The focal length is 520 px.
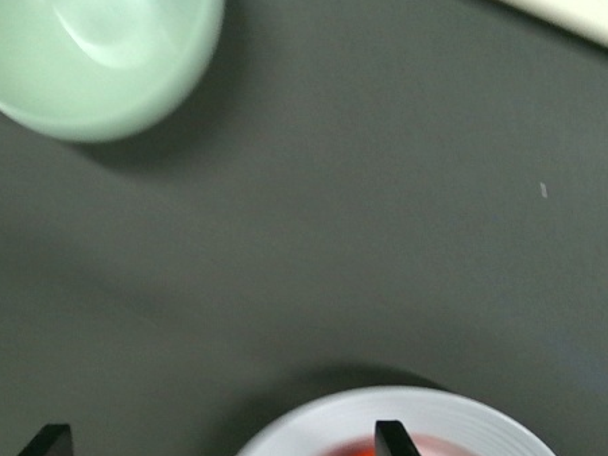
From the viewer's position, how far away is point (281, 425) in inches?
11.42

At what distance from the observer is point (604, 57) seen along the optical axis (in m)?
0.29

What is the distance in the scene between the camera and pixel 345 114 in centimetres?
29.2

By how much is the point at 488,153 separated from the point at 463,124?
0.02 metres

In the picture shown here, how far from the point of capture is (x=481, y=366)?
317 millimetres

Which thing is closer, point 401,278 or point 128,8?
point 128,8

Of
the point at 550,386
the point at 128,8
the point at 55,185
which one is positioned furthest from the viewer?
the point at 550,386

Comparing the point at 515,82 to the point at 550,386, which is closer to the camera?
the point at 515,82

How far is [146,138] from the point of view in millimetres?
291

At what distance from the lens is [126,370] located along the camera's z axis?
31.4 centimetres

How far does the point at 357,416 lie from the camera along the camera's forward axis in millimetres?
293

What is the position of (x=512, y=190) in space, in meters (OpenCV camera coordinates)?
(0.115, -0.020, 0.301)

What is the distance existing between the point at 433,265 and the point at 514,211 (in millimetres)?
53

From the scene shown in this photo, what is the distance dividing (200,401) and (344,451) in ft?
0.31

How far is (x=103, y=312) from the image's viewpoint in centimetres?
30.8

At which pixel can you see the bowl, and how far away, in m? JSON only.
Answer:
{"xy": [73, 24], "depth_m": 0.276}

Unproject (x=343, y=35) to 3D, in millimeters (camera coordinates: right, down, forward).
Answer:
(20, -101, 285)

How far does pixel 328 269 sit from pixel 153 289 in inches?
4.15
